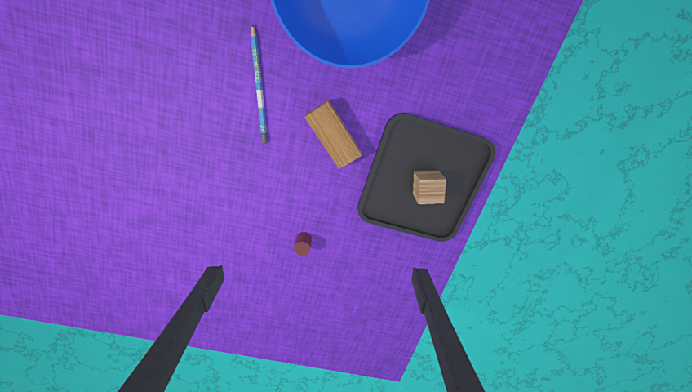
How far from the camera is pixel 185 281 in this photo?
53.8 centimetres

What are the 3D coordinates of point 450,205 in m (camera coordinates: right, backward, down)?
(0.160, -0.489, 0.014)

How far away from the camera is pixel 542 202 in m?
1.55

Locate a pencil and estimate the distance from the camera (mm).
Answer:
(259, 85), 410 mm

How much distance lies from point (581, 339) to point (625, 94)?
1428 mm

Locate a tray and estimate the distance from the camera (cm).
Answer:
(423, 153), 45.5 cm

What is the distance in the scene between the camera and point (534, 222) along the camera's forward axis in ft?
5.23

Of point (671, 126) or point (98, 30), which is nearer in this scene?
point (98, 30)

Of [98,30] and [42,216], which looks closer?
[98,30]

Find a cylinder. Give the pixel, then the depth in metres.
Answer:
[303, 243], 0.479 metres

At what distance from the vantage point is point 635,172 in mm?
1500

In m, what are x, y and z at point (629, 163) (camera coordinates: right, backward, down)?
(1.314, -1.482, -0.149)

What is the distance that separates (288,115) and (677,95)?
178.7cm

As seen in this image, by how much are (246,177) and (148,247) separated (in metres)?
0.21

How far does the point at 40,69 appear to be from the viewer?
404 millimetres

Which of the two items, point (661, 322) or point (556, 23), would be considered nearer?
point (556, 23)

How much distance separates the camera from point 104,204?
1.573 feet

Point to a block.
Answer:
[333,134]

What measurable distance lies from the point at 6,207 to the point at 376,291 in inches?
23.01

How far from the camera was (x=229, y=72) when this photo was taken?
41.0cm

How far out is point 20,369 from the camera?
1.92 meters

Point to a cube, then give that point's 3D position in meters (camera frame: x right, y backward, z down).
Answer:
(429, 187), at (0.114, -0.437, -0.012)
